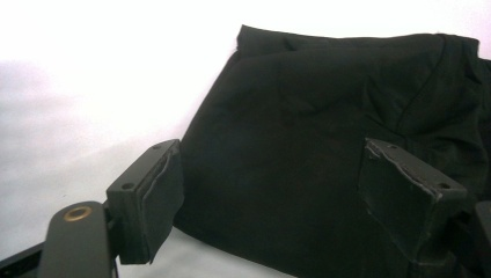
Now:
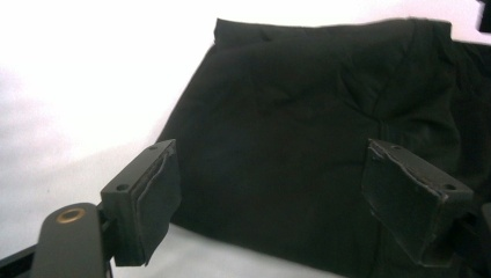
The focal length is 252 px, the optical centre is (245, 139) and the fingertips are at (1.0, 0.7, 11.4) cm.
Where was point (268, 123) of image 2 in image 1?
[290, 134]
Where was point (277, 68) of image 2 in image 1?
[301, 79]
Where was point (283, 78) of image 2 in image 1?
[307, 88]
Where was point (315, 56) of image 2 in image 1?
[340, 68]
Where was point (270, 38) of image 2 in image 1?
[294, 48]
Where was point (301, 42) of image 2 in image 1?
[326, 53]
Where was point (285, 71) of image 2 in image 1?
[309, 81]
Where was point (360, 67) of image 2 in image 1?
[387, 81]
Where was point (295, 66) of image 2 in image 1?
[320, 77]
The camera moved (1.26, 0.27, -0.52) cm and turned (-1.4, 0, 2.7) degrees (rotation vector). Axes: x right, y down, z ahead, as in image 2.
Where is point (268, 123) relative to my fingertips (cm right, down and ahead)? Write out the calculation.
Same point in image 1: (290, 134)
Lens distortion: small
With the camera's turn undone = (290, 134) rotated by (1.4, 0, -2.7) degrees = (290, 126)
Parallax in x = 290 - 268 = 22 px
Pixels from centre = 290 - 245 = 45 px
Depth = (focal length · move right - pixels from centre · move ahead) / parallax = (252 · 1.26 - 45 · (-0.52)) / 22 = (317.52 - (-23.4)) / 22 = 340.92 / 22 = 15.5 cm
Right of the camera = (x - centre x) · depth / focal length = (268 - 245) · 15.5 / 252 = 1.4 cm
Down from the camera = (y - centre y) · depth / focal length = (123 - 139) · 15.5 / 252 = -1.0 cm
Offset = (right, down, depth) - fingertips = (1.4, -1.0, 15.5) - (1.0, 0.7, 11.4) = (0.4, -1.7, 4.1) cm
Between the fingers? no
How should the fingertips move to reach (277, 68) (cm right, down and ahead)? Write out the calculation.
Same point in image 1: (301, 79)
Lens distortion: small
With the camera's turn undone = (301, 79) rotated by (1.4, 0, -2.7) degrees = (298, 70)
Parallax in x = 298 - 277 = 21 px
Pixels from centre = 298 - 245 = 53 px
Depth = (focal length · move right - pixels from centre · move ahead) / parallax = (252 · 1.26 - 53 · (-0.52)) / 21 = (317.52 - (-27.56)) / 21 = 345.08 / 21 = 16.4 cm
Right of the camera = (x - centre x) · depth / focal length = (277 - 245) · 16.4 / 252 = 2.1 cm
Down from the camera = (y - centre y) · depth / focal length = (68 - 139) · 16.4 / 252 = -4.6 cm
Offset = (right, down, depth) - fingertips = (2.1, -4.6, 16.4) - (1.0, 0.7, 11.4) = (1.1, -5.3, 5.0) cm
Between the fingers? no
